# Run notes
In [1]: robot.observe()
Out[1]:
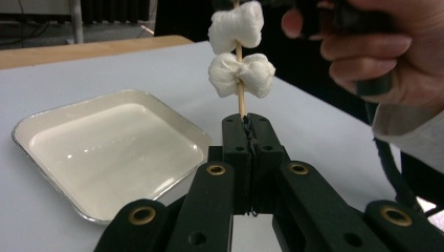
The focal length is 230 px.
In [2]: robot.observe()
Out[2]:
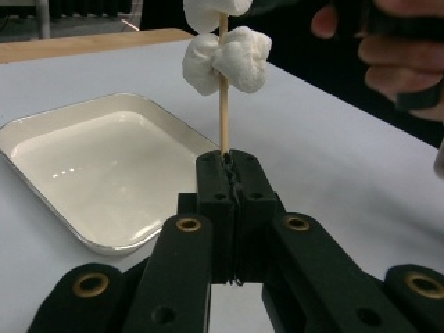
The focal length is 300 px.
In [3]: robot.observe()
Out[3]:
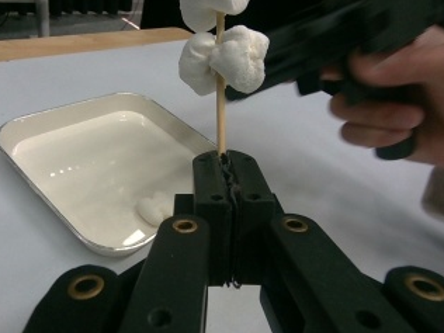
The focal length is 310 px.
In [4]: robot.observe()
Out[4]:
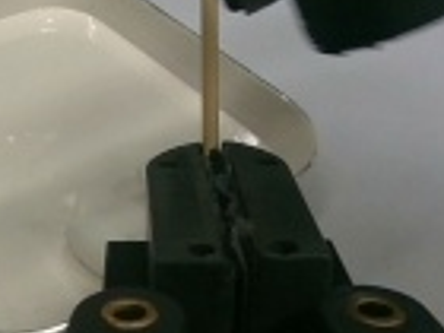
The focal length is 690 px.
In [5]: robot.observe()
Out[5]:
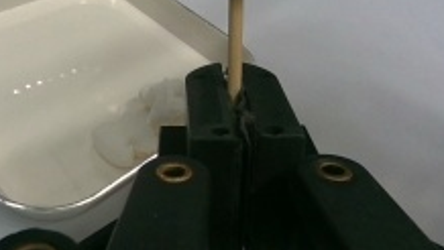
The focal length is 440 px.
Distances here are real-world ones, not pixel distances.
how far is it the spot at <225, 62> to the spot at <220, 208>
Roughly 17.9 cm
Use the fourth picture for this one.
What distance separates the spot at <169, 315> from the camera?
Roughly 7.0 cm
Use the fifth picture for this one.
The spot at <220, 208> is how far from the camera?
Roughly 8.0 cm
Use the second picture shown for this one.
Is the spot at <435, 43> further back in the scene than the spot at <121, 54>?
No
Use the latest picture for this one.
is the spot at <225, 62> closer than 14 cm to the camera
No
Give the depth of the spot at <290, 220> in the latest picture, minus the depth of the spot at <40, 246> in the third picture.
-9.6 cm
